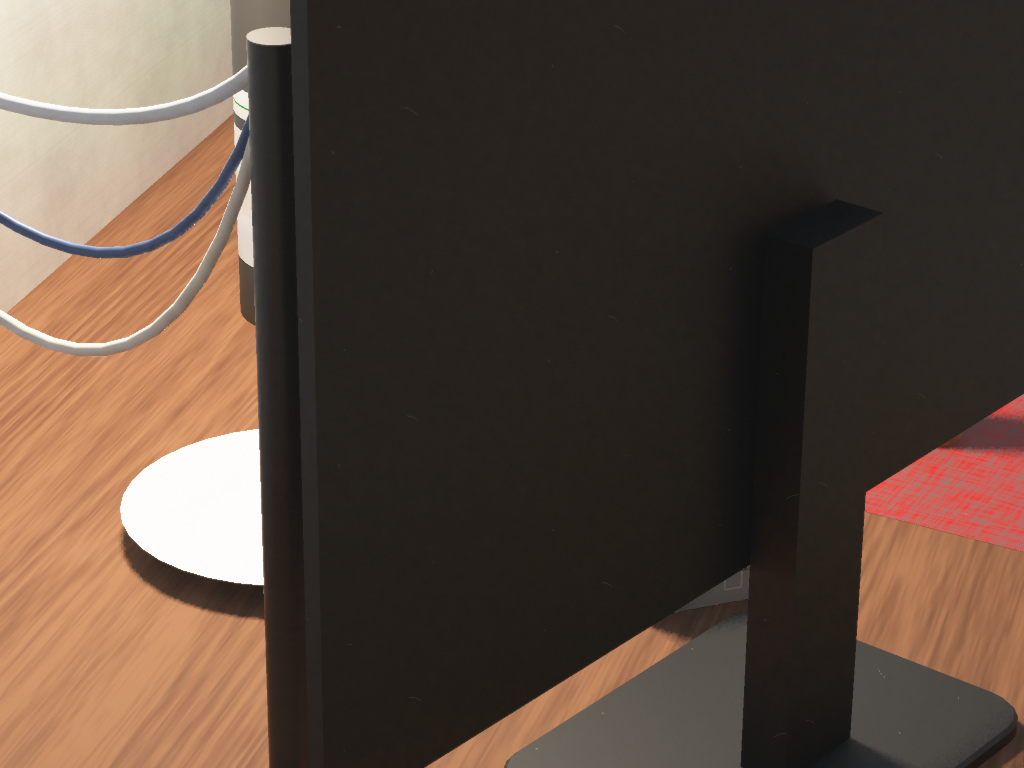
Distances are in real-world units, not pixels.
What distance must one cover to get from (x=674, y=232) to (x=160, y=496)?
0.50 metres

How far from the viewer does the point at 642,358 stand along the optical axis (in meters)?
1.26

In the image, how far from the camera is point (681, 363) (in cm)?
128.6

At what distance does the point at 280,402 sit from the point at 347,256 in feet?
0.62

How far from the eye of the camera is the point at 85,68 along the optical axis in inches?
78.28

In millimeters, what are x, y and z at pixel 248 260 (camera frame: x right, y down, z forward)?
(-165, -77, 1889)

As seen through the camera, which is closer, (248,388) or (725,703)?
(725,703)

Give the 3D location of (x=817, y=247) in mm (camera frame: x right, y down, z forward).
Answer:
(131, -59, 1295)

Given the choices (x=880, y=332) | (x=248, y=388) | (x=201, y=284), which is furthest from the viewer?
(x=248, y=388)

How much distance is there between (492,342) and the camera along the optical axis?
117.5cm

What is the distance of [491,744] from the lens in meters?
1.46

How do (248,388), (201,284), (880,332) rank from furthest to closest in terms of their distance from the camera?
(248,388)
(880,332)
(201,284)

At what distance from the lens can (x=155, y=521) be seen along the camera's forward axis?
1635 mm

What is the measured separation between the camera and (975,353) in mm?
1493

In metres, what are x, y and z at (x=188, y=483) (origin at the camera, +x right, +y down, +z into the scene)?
(-0.180, 0.055, 1.681)

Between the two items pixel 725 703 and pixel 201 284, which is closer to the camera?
pixel 201 284

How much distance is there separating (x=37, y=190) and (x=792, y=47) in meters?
0.78

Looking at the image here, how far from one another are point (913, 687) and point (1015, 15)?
332mm

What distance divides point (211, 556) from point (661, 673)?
10.44 inches

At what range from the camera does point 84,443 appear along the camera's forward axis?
1750mm

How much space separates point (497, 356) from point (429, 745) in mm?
163

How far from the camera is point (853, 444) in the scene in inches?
53.83

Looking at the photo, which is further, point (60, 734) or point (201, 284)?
point (60, 734)
